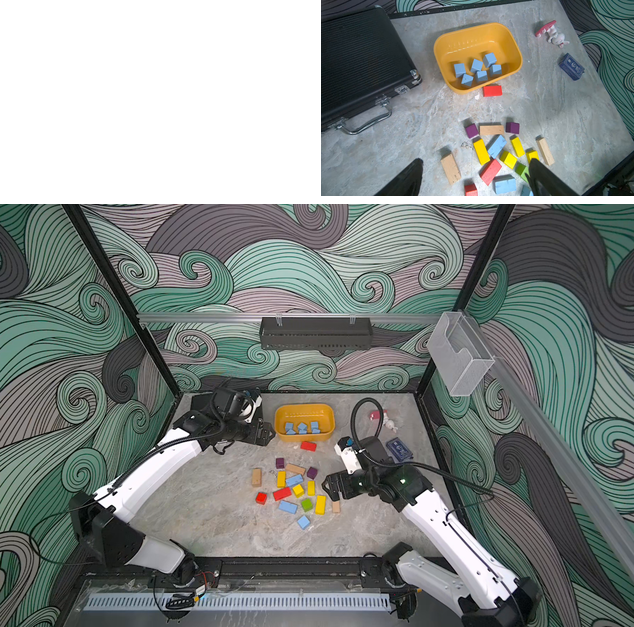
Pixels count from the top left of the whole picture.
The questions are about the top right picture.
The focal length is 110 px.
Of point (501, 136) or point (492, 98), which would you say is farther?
point (492, 98)

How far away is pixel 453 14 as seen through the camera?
1.306 feet

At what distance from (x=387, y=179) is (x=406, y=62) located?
26.7 centimetres

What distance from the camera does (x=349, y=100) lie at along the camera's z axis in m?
0.228

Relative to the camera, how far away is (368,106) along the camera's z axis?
0.257 m

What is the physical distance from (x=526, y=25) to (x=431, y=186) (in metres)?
0.620

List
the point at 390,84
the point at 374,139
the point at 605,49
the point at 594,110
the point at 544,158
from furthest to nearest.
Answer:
the point at 605,49 > the point at 594,110 > the point at 544,158 > the point at 374,139 > the point at 390,84

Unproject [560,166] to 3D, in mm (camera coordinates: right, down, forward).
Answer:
(280, 204, 360)

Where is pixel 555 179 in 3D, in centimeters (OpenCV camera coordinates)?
(5.1, 4.7, 7.0)

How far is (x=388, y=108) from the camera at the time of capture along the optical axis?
0.277 meters

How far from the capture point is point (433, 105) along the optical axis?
0.319m

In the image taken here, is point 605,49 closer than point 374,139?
No

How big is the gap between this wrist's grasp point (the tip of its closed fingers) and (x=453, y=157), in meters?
0.208

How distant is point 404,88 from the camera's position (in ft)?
0.905

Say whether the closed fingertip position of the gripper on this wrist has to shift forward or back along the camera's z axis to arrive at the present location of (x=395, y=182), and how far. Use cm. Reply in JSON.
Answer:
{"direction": "back", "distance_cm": 2.8}

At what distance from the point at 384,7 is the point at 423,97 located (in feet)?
0.995

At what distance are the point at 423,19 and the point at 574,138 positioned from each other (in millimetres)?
655

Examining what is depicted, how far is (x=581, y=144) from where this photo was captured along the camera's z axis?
39.3 centimetres

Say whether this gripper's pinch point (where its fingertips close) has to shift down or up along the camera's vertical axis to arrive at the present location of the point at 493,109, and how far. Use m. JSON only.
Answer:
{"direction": "up", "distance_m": 0.022}

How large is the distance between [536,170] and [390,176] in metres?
0.337

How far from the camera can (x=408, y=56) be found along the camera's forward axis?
275 mm

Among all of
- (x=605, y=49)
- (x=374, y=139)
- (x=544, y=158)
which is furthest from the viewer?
(x=605, y=49)

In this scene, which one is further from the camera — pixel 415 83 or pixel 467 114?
pixel 467 114

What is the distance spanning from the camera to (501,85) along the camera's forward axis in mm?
377

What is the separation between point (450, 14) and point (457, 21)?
1.41 inches

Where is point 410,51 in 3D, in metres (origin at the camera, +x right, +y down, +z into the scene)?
(-0.198, -0.138, 0.338)

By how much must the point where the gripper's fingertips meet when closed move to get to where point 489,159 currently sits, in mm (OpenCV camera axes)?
(40, 105, 212)
